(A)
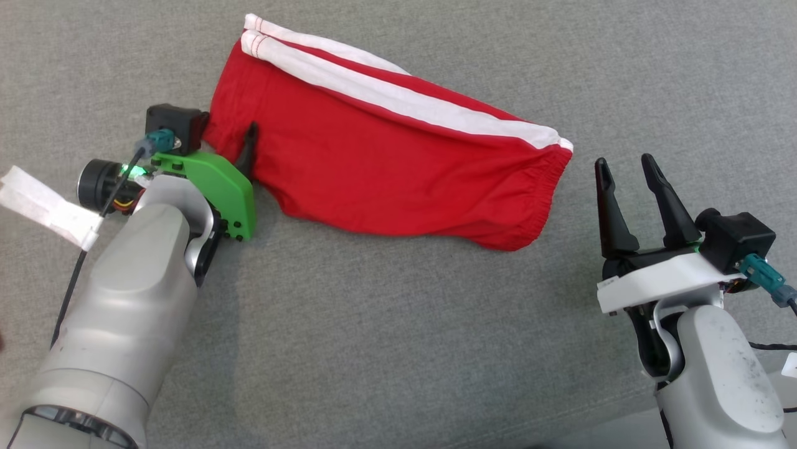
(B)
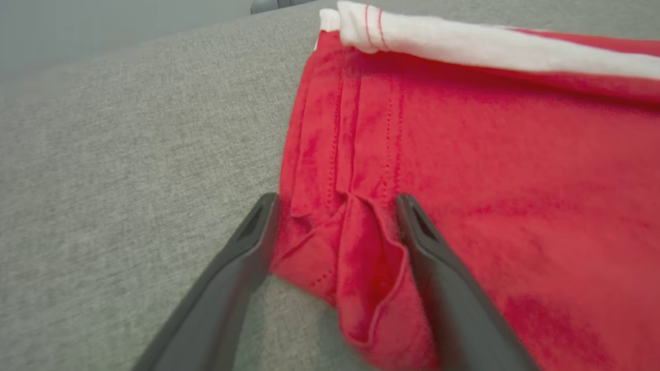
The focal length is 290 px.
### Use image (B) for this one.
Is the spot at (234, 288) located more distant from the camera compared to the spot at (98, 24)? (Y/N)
N

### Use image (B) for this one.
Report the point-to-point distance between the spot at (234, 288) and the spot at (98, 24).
46.3 centimetres

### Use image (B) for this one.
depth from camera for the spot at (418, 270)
7.8 centimetres

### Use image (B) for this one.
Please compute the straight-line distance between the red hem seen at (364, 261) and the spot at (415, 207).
2.3 centimetres

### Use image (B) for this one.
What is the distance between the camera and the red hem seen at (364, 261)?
8.6 centimetres

